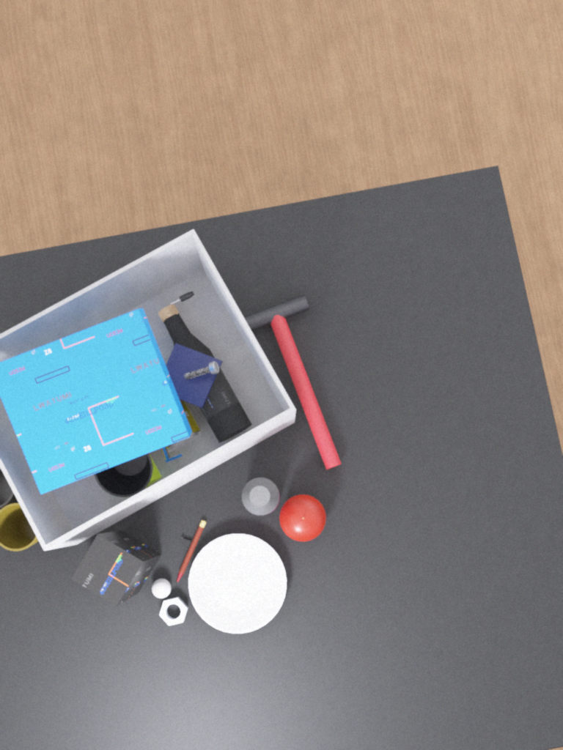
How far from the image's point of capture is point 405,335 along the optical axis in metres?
1.643

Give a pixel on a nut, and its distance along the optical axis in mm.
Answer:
(166,615), 1566 mm

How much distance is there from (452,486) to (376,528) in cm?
14.0

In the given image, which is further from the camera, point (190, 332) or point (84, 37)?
point (84, 37)

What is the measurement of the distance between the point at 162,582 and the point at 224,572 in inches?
3.93

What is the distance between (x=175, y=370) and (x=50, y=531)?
31.0 centimetres

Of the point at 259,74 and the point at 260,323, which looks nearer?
the point at 260,323

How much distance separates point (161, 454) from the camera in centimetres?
161.6

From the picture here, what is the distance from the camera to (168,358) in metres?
1.567

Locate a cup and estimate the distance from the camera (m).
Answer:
(15, 529), 1.579 m

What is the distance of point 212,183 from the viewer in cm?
259.0

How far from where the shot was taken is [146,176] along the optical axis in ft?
8.507

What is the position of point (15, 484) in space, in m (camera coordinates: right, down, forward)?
(-0.373, 0.153, 1.400)

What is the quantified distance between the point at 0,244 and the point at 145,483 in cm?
131.2

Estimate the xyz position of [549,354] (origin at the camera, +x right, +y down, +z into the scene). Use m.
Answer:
(0.677, -0.053, 2.529)

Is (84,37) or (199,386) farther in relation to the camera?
(84,37)

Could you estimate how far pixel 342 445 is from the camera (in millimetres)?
1620

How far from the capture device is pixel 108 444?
140.5cm

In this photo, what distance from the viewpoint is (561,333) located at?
99.84 inches
